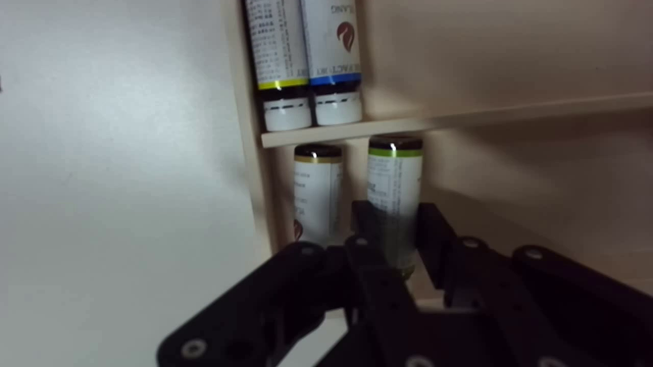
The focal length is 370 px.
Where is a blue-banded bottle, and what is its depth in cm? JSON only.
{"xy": [332, 44], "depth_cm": 16.3}
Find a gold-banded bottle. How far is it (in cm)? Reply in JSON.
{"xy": [316, 194], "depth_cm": 18.0}
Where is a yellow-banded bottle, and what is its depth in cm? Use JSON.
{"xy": [281, 46], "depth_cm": 16.1}
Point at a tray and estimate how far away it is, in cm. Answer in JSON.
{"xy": [484, 56], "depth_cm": 18.7}
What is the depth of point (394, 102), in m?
0.19
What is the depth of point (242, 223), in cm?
20.4
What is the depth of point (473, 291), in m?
0.10
